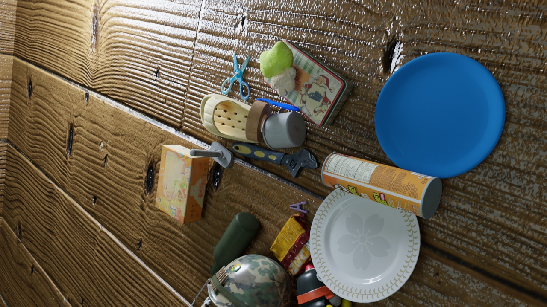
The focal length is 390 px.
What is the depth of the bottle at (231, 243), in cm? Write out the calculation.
Edge pixels: (252, 214), (211, 274)
Physical size across the line of sight ≈ 19.0 cm
Apparent size = √((252 - 211)² + (274 - 214)²) = 73 px
Distance = focal length × physical size / apparent size = 390 × 19.0 / 73 = 101.5 cm
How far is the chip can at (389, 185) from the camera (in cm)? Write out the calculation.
Edge pixels: (323, 162), (440, 201)
Physical size across the line of sight ≈ 23.4 cm
Apparent size = √((440 - 323)² + (201 - 162)²) = 123 px
Distance = focal length × physical size / apparent size = 390 × 23.4 / 123 = 74.2 cm
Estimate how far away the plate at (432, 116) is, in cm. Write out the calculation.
Edge pixels: (374, 115), (505, 115)
Physical size across the line of sight ≈ 23.7 cm
Apparent size = 505 - 374 = 131 px
Distance = focal length × physical size / apparent size = 390 × 23.7 / 131 = 70.6 cm
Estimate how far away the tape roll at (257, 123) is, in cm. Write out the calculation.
Edge pixels: (262, 101), (251, 140)
Physical size across the line of sight ≈ 9.5 cm
Apparent size = √((262 - 251)² + (140 - 101)²) = 41 px
Distance = focal length × physical size / apparent size = 390 × 9.5 / 41 = 90.4 cm
